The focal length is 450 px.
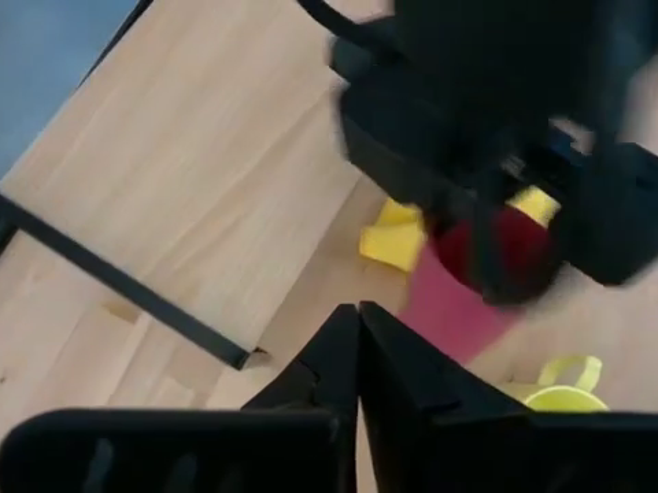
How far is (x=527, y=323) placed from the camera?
43.2 centimetres

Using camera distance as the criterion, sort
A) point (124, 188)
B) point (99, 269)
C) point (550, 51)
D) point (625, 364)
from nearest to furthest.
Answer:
point (550, 51) < point (99, 269) < point (124, 188) < point (625, 364)

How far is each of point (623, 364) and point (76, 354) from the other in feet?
1.686

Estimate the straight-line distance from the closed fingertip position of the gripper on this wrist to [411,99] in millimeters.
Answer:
93

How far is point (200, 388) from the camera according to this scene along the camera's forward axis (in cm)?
39.8

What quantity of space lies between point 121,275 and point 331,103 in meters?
0.179

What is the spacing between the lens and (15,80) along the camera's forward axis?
138.8cm

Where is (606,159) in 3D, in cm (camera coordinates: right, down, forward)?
(11.2, -3.5, 18.3)

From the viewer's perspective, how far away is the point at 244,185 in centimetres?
29.2

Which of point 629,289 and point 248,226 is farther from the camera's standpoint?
point 629,289

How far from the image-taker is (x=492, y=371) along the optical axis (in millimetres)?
418

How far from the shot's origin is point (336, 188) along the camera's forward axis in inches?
11.66

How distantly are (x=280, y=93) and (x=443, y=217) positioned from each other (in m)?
0.150

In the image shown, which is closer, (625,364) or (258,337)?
(258,337)

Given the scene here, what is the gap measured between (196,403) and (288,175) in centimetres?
23.2

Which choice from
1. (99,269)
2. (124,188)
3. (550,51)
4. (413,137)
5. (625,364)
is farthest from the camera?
(625,364)

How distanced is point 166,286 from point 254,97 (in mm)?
143

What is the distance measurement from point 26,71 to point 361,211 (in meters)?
1.488

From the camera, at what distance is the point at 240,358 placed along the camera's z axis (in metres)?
0.231

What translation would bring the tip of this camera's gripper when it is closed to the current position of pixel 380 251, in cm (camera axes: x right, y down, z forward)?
(4.1, -1.6, 30.0)

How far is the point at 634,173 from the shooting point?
18.4cm

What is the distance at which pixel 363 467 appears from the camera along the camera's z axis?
0.391 metres

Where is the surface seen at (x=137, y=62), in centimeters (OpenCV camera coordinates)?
(-13.4, -12.9, 30.4)

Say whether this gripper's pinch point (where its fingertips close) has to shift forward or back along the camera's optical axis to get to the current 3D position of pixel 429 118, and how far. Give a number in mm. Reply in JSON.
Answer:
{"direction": "forward", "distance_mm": 48}

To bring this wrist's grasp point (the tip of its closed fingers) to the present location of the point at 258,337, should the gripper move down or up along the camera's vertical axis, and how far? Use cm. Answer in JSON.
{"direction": "down", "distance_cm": 3.5}

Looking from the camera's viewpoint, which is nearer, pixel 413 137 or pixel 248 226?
pixel 413 137

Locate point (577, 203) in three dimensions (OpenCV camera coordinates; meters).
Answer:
(0.096, -0.017, 0.175)
